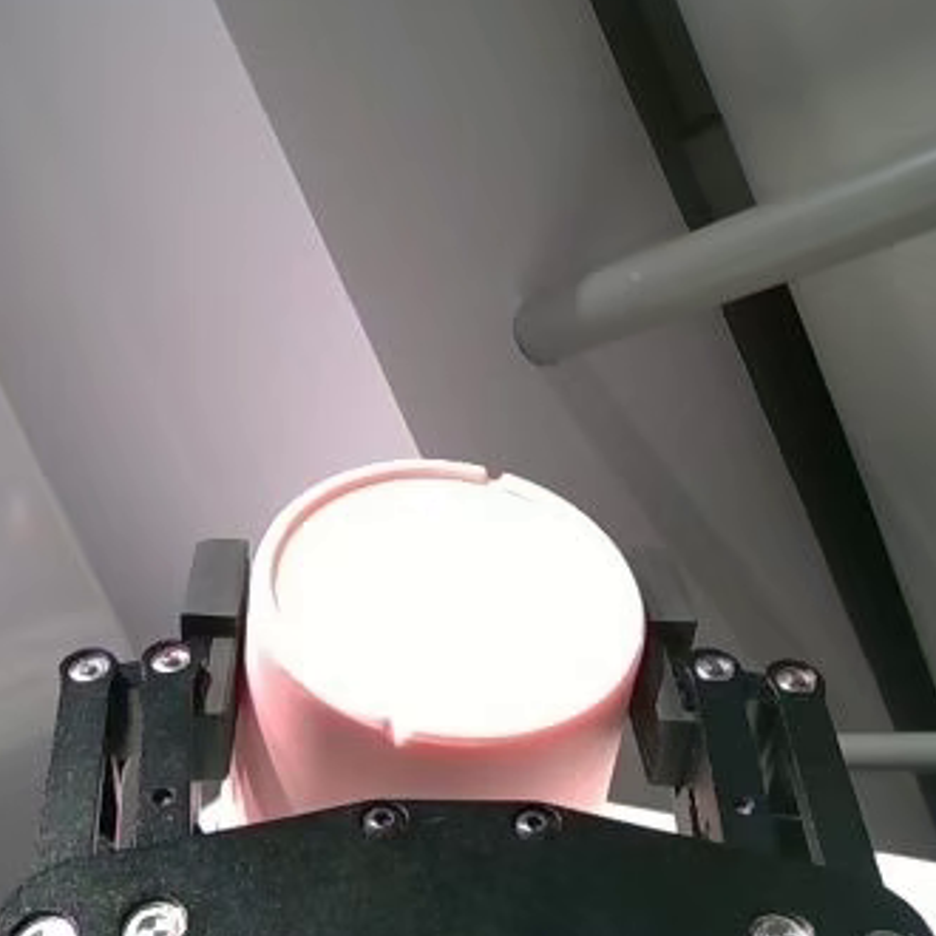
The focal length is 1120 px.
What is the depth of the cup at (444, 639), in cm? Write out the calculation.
True size ≈ 5.4 cm
Opposite edges: (245, 639), (645, 639)
Size in the image = 645 - 245 = 400 px
Distance from the camera = focal length · true size / size in the image = 1120 · 5.4 / 400 = 15.1 cm
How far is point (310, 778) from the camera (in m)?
0.144
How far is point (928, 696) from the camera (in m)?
0.959
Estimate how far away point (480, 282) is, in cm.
74.5
